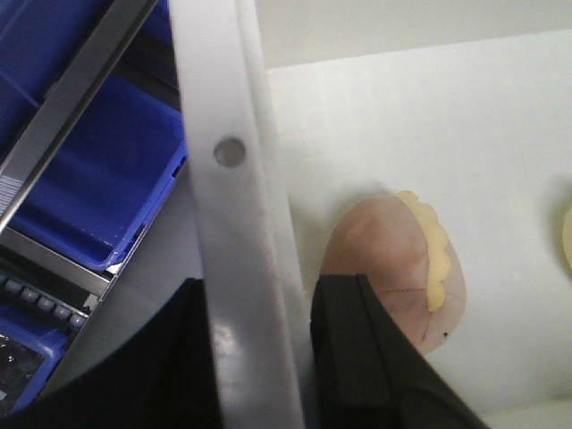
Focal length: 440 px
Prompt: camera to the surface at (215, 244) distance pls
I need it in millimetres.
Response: 79

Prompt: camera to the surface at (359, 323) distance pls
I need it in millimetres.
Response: 83

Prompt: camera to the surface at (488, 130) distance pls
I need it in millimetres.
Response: 315

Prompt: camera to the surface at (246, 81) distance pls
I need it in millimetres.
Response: 85

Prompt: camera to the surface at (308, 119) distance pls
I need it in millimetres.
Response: 306

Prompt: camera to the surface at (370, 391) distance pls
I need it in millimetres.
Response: 67

